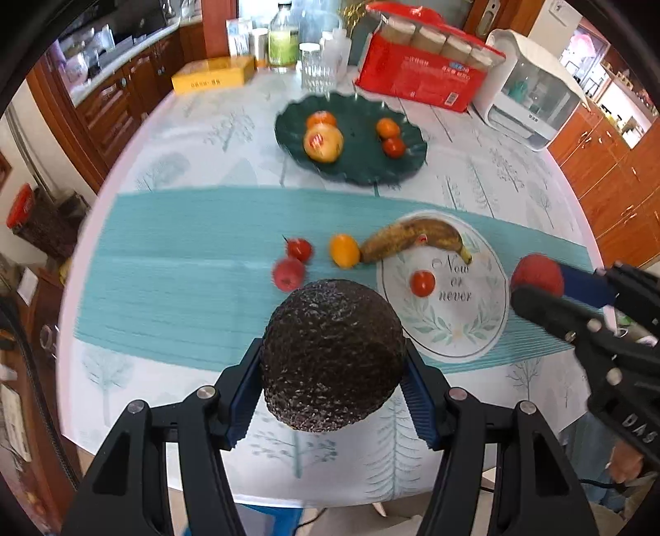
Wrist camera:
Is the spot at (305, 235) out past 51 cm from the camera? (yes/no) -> No
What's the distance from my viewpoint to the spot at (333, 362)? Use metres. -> 0.078 m
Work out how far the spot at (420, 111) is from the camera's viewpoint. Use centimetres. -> 44.0 cm
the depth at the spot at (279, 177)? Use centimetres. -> 31.8 cm
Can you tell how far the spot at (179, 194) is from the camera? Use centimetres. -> 29.3 cm
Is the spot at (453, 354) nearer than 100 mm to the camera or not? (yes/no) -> No
